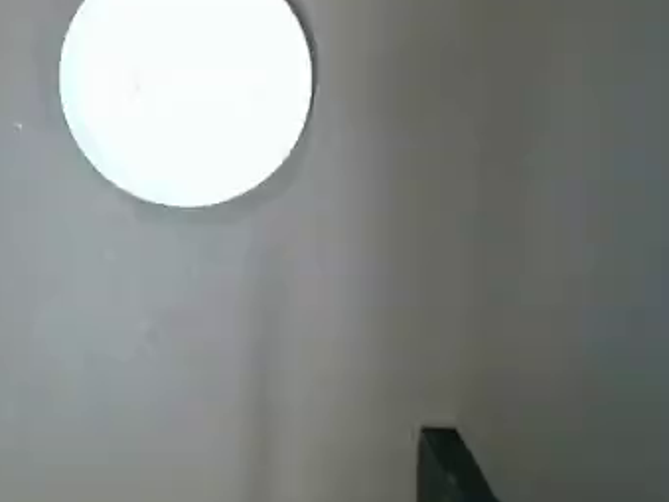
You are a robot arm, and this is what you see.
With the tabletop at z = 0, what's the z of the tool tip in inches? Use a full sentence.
The fingertips are 17.2in off the tabletop.
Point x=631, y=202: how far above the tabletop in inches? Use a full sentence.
Measured up from the tabletop, point x=631, y=202 is at 0.0in.
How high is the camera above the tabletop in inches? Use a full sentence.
The lens's height over the tabletop is 22.9in.
